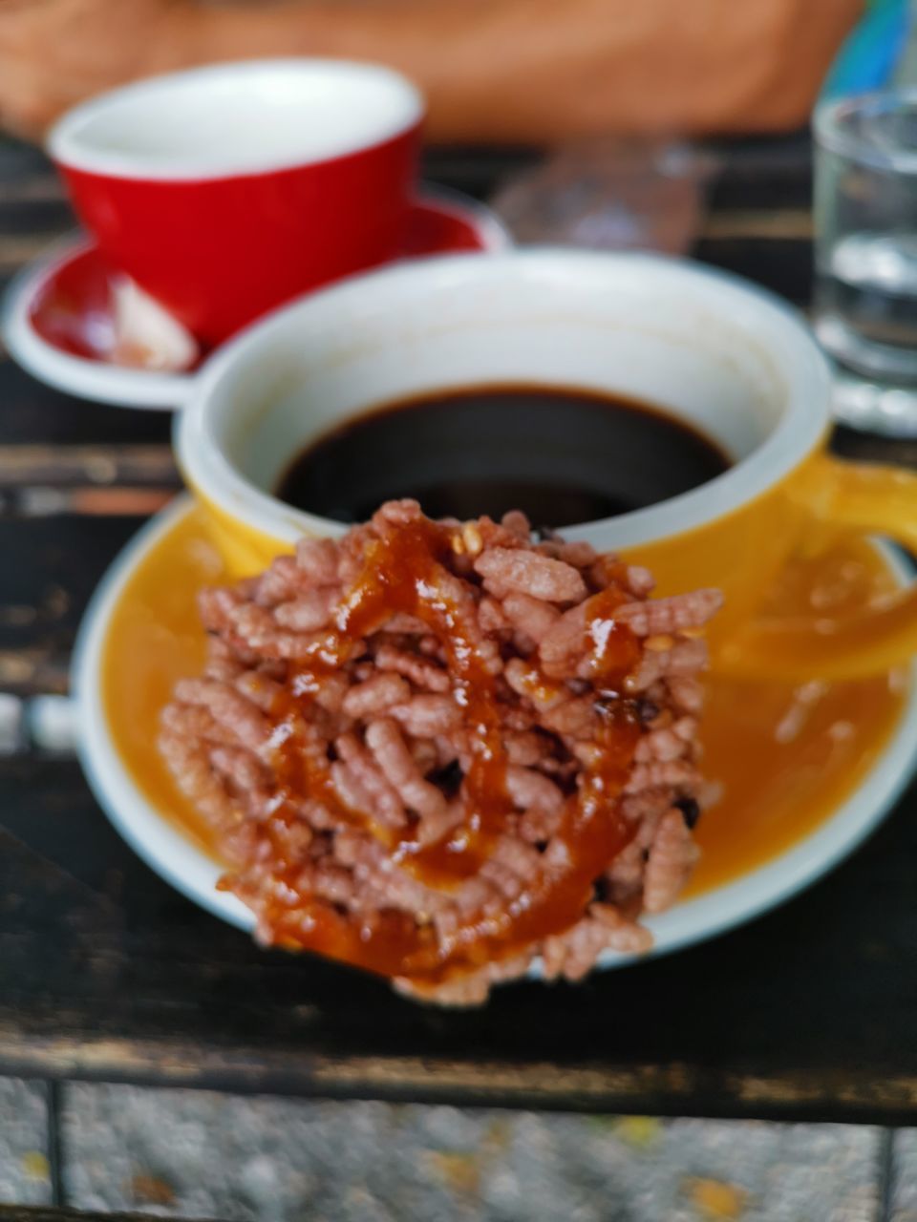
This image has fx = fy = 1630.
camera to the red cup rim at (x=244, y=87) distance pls Approximately 0.421 m
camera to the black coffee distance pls Approximately 0.302 m
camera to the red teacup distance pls Approximately 0.345 m
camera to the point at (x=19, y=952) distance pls Approximately 0.253 m
